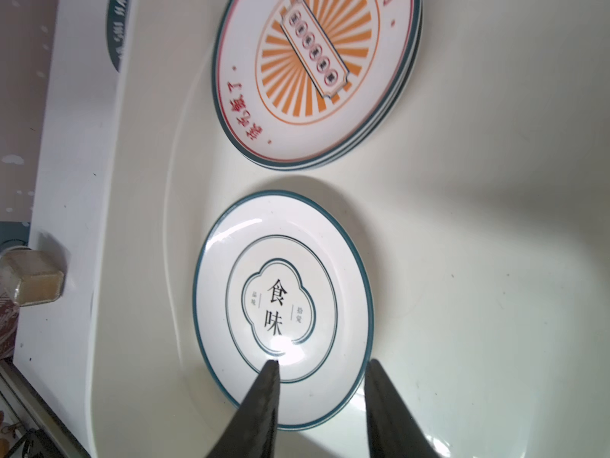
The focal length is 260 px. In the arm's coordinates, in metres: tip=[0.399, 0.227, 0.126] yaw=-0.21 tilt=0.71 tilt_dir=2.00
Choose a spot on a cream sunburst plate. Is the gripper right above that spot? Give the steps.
Cream sunburst plate: pixel (311, 62)
Where the gripper would land: (386, 312)
Error right in the image ≈ -0.053 m
Error up in the image ≈ 0.181 m
Image right, in the arm's axes = (cos(yaw), sin(yaw)) = (cos(-0.21), sin(-0.21)) = (0.978, -0.208)
Image up, in the arm's axes = (-sin(yaw), cos(yaw)) = (0.208, 0.978)
Move = error right × image right + error up × image up = -0.053 × (0.978, -0.208) + 0.181 × (0.208, 0.978) = (-0.014, 0.188) m
Target = tip + move = (0.399, 0.227) + (-0.014, 0.188) = (0.385, 0.415) m
Length of the move = √((-0.014)² + 0.188²) = 0.189 m
Lined up (within 0.02 m)? 0.189 ≥ 0.02, so no
